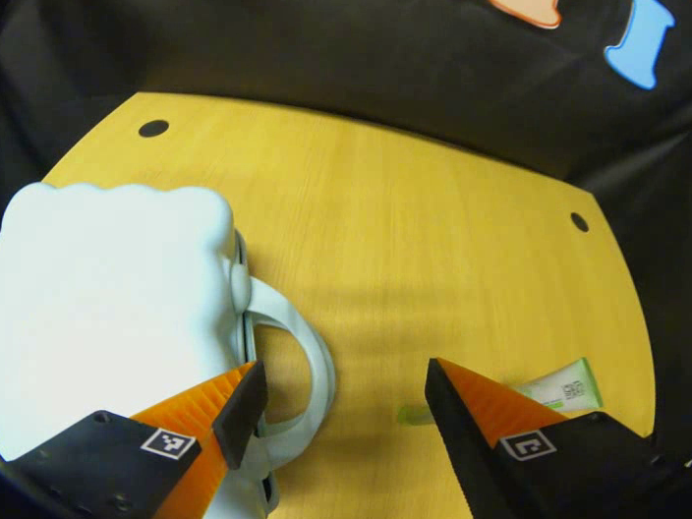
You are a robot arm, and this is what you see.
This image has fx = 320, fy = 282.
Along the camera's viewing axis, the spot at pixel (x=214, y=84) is 44.9cm out.
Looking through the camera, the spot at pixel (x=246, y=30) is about 34.4cm away.
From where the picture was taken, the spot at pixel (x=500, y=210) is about 44.9cm away.
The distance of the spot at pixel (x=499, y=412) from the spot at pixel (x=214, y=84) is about 62.6cm.
